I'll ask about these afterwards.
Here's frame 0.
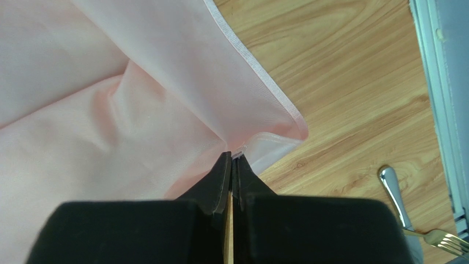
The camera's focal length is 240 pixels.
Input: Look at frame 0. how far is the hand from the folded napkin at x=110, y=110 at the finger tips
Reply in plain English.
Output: 10.8cm from the fingertips.
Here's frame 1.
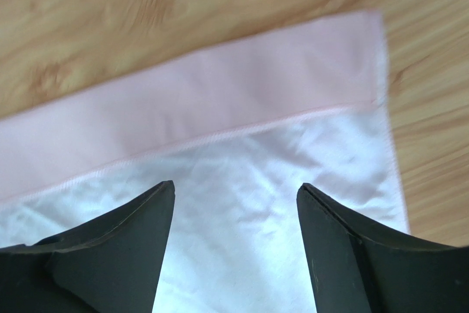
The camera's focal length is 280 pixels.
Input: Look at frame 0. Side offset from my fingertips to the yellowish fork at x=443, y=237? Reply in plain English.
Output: Probably 27.0cm to the right.
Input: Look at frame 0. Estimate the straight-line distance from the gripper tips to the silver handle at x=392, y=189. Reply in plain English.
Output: I estimate 21.8cm.
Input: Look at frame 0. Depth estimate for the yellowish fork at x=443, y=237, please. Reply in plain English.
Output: Maybe 29.7cm.
